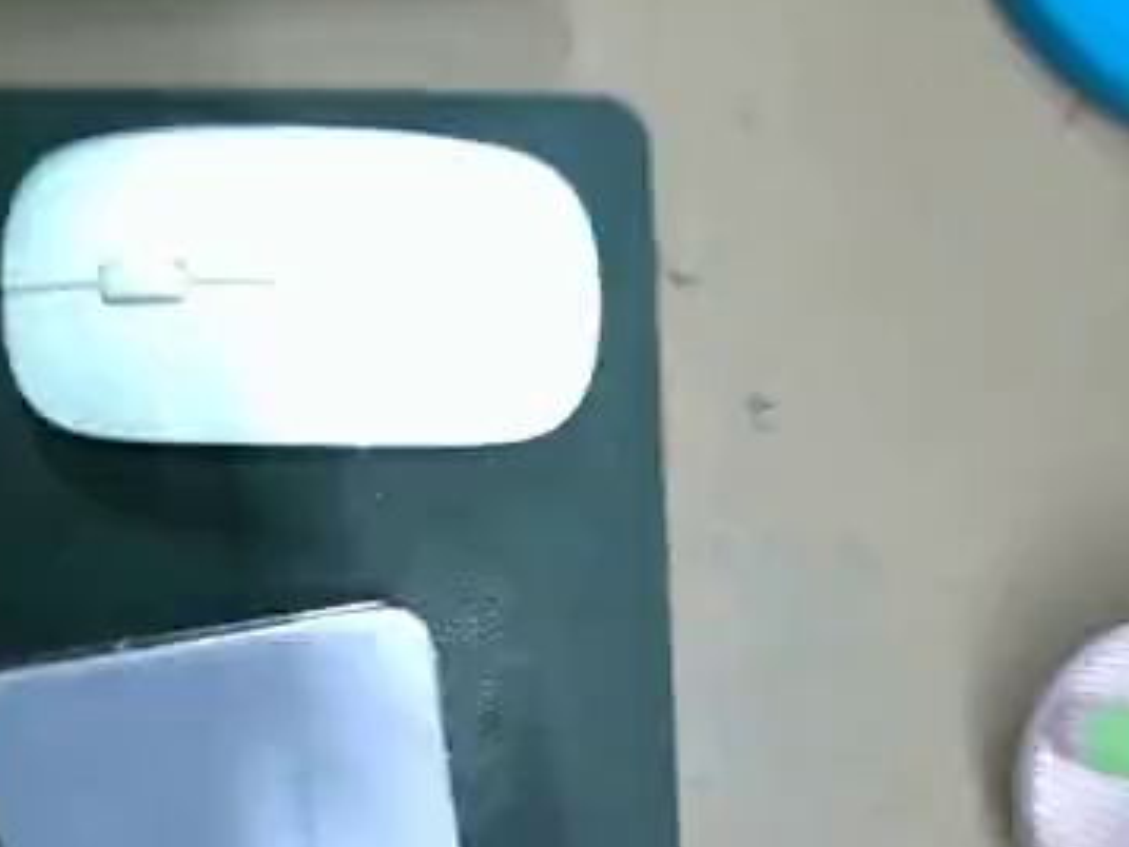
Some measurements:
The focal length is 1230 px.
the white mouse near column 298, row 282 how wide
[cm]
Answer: roughly 5.8 cm
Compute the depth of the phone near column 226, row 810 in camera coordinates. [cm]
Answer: It's roughly 23.7 cm from the lens.
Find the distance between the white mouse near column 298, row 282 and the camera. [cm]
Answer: 22.5 cm or so.
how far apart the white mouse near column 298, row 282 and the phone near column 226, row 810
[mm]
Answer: I'd say 101 mm.
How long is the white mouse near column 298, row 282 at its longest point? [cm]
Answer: Best guess, 11.2 cm.
